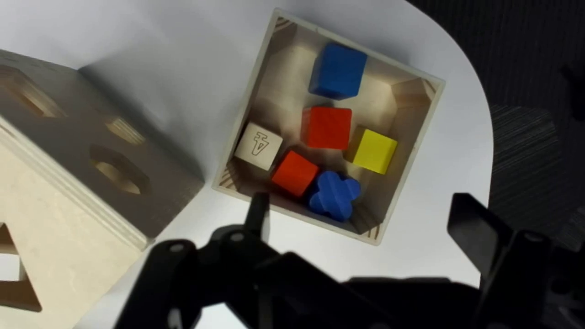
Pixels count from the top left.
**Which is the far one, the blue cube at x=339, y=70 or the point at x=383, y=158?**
point at x=383, y=158

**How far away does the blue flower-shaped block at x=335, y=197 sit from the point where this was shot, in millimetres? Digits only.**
265

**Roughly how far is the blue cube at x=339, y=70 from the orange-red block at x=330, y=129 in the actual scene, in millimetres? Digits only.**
42

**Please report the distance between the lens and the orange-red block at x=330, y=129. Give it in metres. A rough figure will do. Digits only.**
0.24

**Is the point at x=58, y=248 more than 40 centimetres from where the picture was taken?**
No

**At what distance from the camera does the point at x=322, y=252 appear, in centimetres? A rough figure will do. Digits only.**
32

